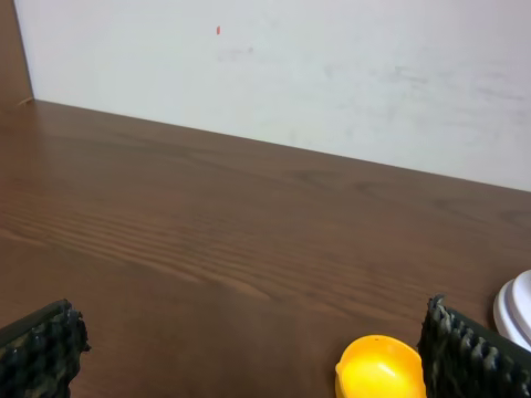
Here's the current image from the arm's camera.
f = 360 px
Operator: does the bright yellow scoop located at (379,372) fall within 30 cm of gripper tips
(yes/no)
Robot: yes
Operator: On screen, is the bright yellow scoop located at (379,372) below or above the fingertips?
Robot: below
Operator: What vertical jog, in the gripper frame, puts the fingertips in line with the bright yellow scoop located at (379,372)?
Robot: down: 15.5 cm
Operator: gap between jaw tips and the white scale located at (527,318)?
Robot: 29.5 cm
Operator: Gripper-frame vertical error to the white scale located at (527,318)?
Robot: down: 13.9 cm
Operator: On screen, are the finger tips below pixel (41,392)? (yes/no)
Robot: no
